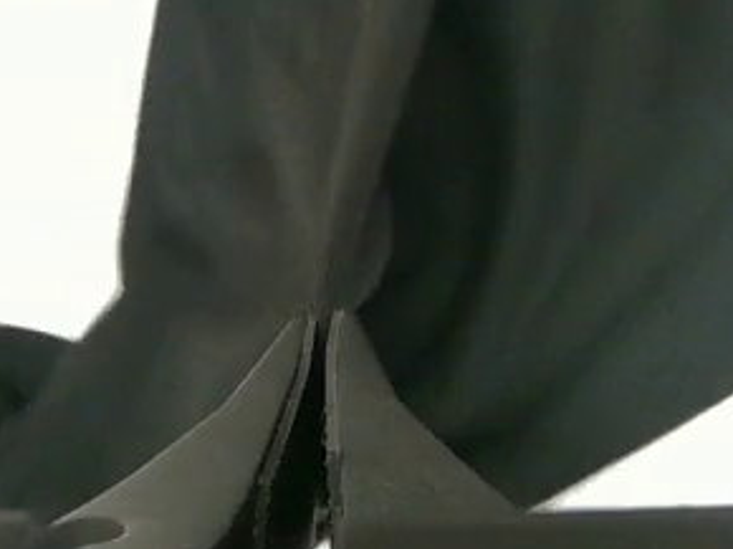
Q1. Give me the depth of pixel 77,127.
A1. The depth is 15.5 in.

Q2. What depth does the camera see pixel 436,466 at?
A2. 3.6 in, roughly.

Q3. How far off is pixel 289,413 from whoever took this picture?
A3. It's about 4.2 in away.

Q4. What's the depth of pixel 516,259 in this frame?
A4. Roughly 11.1 in from the viewpoint.

Q5. Let me know the depth of pixel 456,16.
A5. About 11.6 in from the camera.

Q6. How far is pixel 289,413 away from pixel 77,127?
A6. Around 12.5 in, point to point.

Q7. depth of pixel 615,183
A7. About 11.0 in.

Q8. what is distance of pixel 580,185 to the camera
A8. Somewhere near 11.0 in.

